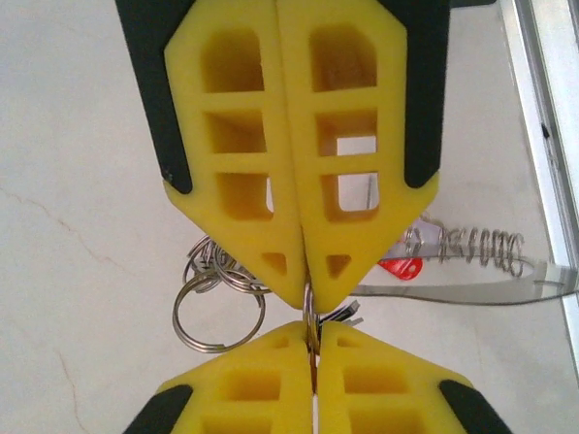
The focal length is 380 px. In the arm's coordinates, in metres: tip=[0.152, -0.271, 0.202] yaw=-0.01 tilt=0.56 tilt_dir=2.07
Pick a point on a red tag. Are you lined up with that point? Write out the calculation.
Red tag: at (400, 269)
Spot straight below the gripper: (394, 257)
Gap right in the image ≈ 0.005 m
Gap up in the image ≈ -0.007 m
Image right, in the arm's axes = (cos(yaw), sin(yaw)) = (cos(-0.01), sin(-0.01)) = (1.000, -0.010)
Image up, in the arm's axes = (-sin(yaw), cos(yaw)) = (0.010, 1.000)
Move = gap right × image right + gap up × image up = 0.005 × (1.000, -0.010) + (-0.007) × (0.010, 1.000) = (0.005, -0.007) m
Target = tip + move = (0.152, -0.271) + (0.005, -0.007) = (0.157, -0.278) m
Length of the move = √(0.005² + (-0.007)²) = 0.009 m
Lined up (within 0.02 m)? 0.009 < 0.02, so yes
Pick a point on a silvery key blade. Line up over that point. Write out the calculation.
Silvery key blade: at (485, 287)
Spot straight below the gripper: (394, 257)
Gap right in the image ≈ 0.060 m
Gap up in the image ≈ -0.019 m
Image right, in the arm's axes = (cos(yaw), sin(yaw)) = (cos(-0.01), sin(-0.01)) = (1.000, -0.010)
Image up, in the arm's axes = (-sin(yaw), cos(yaw)) = (0.010, 1.000)
Move = gap right × image right + gap up × image up = 0.060 × (1.000, -0.010) + (-0.019) × (0.010, 1.000) = (0.060, -0.020) m
Target = tip + move = (0.152, -0.271) + (0.060, -0.020) = (0.212, -0.291) m
Length of the move = √(0.060² + (-0.020)²) = 0.063 m
Lined up before moving (within 0.02 m)? 0.063 ≥ 0.02, so no
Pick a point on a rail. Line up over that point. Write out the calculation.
Rail: at (572, 115)
Spot straight below the gripper: (394, 257)
Gap right in the image ≈ 0.114 m
Gap up in the image ≈ 0.092 m
Image right, in the arm's axes = (cos(yaw), sin(yaw)) = (cos(-0.01), sin(-0.01)) = (1.000, -0.010)
Image up, in the arm's axes = (-sin(yaw), cos(yaw)) = (0.010, 1.000)
Move = gap right × image right + gap up × image up = 0.114 × (1.000, -0.010) + 0.092 × (0.010, 1.000) = (0.115, 0.091) m
Target = tip + move = (0.152, -0.271) + (0.115, 0.091) = (0.267, -0.180) m
Length of the move = √(0.115² + 0.091²) = 0.147 m
Lined up before moving (within 0.02 m)? 0.147 ≥ 0.02, so no
